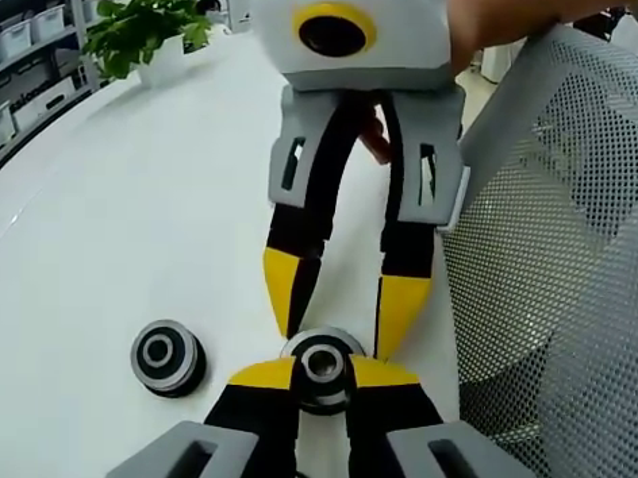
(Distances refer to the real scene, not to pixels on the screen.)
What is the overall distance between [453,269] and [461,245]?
0.02 metres

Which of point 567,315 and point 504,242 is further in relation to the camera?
point 504,242

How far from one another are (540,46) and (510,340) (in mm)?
218

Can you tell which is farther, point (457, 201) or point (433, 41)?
point (457, 201)

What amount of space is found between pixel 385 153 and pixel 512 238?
4.13 inches

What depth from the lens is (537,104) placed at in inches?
5.78

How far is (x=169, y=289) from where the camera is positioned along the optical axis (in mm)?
176

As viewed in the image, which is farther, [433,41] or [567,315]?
[567,315]

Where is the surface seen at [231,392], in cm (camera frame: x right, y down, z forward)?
(-2.7, 4.7, 7.6)

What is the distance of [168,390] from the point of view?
0.12 meters

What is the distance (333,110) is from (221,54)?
1.00 meters

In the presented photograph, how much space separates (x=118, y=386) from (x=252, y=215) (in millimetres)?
163

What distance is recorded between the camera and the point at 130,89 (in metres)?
0.66

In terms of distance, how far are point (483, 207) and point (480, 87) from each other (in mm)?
3644

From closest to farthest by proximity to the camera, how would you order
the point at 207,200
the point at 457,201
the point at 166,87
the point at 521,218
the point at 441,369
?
the point at 457,201 → the point at 441,369 → the point at 521,218 → the point at 207,200 → the point at 166,87

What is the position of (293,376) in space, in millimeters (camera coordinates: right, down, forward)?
(-10, 51, 98)

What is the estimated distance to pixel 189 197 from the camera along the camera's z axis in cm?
24.4

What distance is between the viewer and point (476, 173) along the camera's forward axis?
209 millimetres

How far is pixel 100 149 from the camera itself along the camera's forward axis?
35.8cm

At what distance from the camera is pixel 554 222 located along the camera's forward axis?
131 millimetres

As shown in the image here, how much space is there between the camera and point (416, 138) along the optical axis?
10.9 cm

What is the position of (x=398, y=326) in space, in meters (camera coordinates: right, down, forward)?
(0.034, 0.038, 0.117)

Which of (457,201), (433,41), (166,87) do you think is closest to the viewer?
(433,41)
